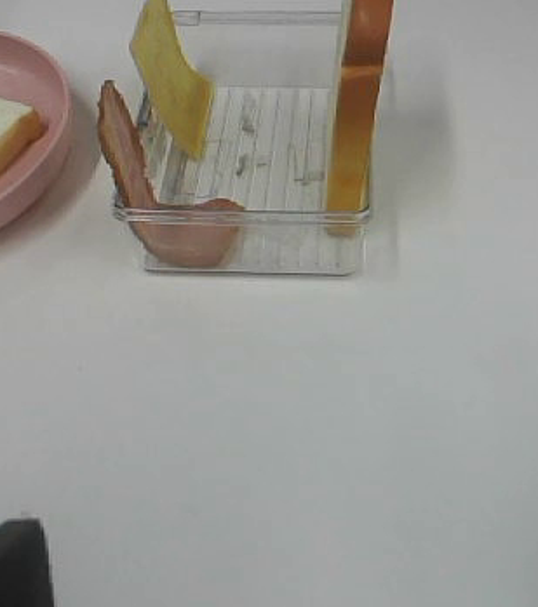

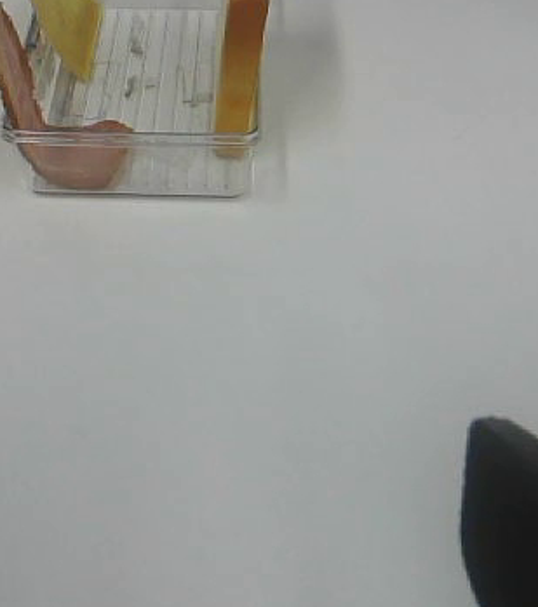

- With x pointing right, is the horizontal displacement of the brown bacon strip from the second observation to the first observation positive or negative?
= positive
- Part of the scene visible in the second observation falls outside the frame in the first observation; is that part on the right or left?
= right
